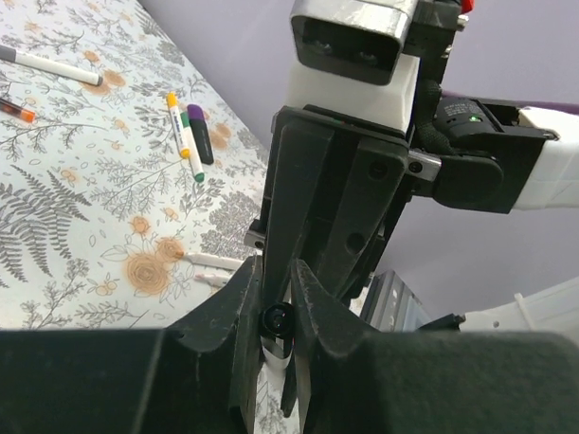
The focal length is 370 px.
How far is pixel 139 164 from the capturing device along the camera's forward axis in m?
0.418

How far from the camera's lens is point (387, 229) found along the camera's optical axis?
7.64 inches

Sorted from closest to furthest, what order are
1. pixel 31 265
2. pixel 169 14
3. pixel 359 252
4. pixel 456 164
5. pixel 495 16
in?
1. pixel 359 252
2. pixel 456 164
3. pixel 31 265
4. pixel 495 16
5. pixel 169 14

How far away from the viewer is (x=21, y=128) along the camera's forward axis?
0.339m

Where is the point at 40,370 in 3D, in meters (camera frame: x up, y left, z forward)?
(-0.013, 0.021, 0.031)

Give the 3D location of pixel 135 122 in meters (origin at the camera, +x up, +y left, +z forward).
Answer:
(0.117, 0.191, 0.455)

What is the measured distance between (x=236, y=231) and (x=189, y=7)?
44.8cm

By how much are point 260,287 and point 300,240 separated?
3.9 cm

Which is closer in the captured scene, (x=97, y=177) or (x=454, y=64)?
(x=97, y=177)

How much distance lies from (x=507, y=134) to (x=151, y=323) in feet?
0.974

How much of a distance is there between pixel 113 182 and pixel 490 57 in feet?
1.747

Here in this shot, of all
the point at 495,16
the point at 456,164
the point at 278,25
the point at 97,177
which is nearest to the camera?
the point at 456,164

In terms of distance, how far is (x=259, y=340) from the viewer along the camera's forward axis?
0.388 feet

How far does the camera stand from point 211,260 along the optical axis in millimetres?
410

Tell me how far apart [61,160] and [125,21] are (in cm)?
34.5

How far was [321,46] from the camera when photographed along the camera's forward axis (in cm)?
13.8

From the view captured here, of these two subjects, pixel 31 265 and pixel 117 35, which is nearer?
pixel 31 265

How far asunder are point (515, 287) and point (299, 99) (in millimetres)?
668

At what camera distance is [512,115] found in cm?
21.5

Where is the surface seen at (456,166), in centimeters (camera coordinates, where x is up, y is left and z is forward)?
(2.5, -8.3, 18.6)

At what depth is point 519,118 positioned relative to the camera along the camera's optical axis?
21.4cm

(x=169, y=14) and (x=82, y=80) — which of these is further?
(x=169, y=14)

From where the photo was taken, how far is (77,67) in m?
0.439
